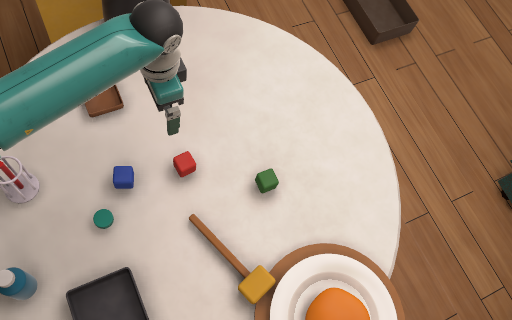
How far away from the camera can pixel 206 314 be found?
3.380 feet

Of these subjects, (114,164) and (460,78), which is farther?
(460,78)

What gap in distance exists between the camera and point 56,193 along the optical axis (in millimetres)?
1083

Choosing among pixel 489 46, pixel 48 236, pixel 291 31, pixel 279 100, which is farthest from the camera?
pixel 489 46

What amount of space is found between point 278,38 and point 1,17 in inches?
56.28

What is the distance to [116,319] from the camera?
99.2cm

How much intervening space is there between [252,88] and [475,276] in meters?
1.338

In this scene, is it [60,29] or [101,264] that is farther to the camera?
[60,29]

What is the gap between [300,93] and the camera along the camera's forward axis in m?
1.301

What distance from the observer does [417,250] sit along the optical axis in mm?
1943

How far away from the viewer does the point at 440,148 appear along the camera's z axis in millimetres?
2162

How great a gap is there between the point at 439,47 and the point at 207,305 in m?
1.969

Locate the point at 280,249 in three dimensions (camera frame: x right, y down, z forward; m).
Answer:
(0.060, 0.218, 1.115)

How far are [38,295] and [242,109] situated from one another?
664 mm

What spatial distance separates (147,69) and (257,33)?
0.687 meters

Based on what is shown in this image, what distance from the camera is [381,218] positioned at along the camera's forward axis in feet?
3.902

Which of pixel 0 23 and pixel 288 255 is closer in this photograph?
pixel 288 255

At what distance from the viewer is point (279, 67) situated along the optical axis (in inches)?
52.13

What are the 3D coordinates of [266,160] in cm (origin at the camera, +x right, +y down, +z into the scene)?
(2.8, 0.1, 120.2)

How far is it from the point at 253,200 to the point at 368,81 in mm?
1323

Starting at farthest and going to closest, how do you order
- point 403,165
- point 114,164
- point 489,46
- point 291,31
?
1. point 489,46
2. point 291,31
3. point 403,165
4. point 114,164

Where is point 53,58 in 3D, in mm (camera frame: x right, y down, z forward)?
(-260, -130, 588)

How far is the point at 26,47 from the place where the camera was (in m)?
2.026
